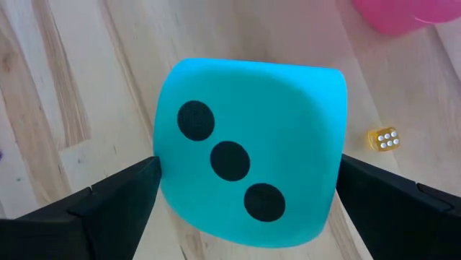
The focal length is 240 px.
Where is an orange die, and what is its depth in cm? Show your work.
Pixel: (383, 137)
Edges: (381, 129), (385, 150)
Apparent size = sqrt((385 - 381)^2 + (150 - 129)^2) = 21 px
Physical size: about 1.4 cm
Distance = focal length * physical size / apparent size = 240 * 1.4 / 21 = 16.0 cm
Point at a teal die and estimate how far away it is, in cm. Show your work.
Pixel: (252, 115)
Edges: (154, 144), (339, 161)
Apparent size = sqrt((339 - 154)^2 + (161 - 144)^2) = 186 px
Physical size: about 7.7 cm
Distance = focal length * physical size / apparent size = 240 * 7.7 / 186 = 9.9 cm
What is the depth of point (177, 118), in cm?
10.0
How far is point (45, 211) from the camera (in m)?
0.060
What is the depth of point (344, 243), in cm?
16.9
